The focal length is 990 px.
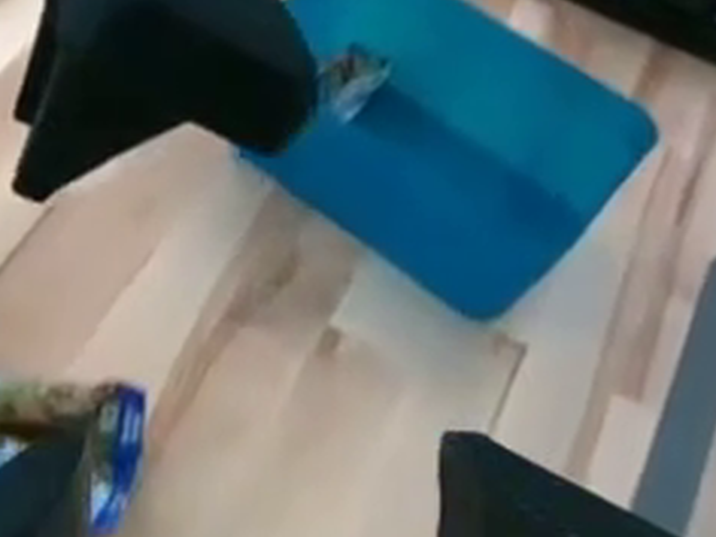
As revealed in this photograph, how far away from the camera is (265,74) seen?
8.90 inches

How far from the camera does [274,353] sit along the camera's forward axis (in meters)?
0.449

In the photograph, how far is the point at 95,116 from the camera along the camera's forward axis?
0.911ft

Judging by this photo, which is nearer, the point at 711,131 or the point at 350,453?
the point at 350,453

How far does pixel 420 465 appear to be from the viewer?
1.428 feet

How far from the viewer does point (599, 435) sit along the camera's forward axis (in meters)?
0.472

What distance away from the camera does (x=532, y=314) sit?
1.660 ft

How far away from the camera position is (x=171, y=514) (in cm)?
38.7

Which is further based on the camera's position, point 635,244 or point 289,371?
point 635,244

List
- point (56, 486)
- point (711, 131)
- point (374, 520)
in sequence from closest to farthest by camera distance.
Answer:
point (56, 486) < point (374, 520) < point (711, 131)

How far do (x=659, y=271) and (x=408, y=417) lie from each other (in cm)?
17.9

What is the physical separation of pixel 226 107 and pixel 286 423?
226 mm

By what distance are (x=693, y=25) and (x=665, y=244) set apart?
0.606 feet

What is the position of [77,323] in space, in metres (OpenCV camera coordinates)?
(-0.126, 0.025, 0.428)

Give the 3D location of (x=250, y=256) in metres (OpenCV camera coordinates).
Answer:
(-0.054, -0.006, 0.479)

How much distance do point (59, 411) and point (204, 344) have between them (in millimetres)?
86

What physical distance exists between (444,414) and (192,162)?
7.09 inches

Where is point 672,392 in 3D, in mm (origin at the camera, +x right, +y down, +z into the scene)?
(145, 60, 499)

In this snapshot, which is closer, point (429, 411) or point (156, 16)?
point (156, 16)

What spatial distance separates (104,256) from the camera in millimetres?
454

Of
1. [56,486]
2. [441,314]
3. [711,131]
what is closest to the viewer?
[56,486]

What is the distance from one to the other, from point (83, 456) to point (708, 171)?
564 mm

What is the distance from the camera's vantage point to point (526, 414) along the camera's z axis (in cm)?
46.7
